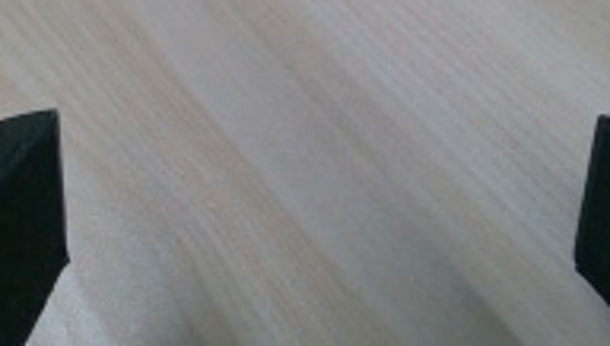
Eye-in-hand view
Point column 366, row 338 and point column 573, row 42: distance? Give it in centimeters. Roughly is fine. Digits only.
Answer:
7
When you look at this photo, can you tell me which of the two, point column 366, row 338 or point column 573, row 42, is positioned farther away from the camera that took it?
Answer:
point column 573, row 42
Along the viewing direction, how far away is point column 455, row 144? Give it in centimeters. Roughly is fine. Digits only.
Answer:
14
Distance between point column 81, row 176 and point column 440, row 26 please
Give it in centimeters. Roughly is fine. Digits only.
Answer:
8
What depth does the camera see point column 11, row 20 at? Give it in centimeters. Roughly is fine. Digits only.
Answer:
16
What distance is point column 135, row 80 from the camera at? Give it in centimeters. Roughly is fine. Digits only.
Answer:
15
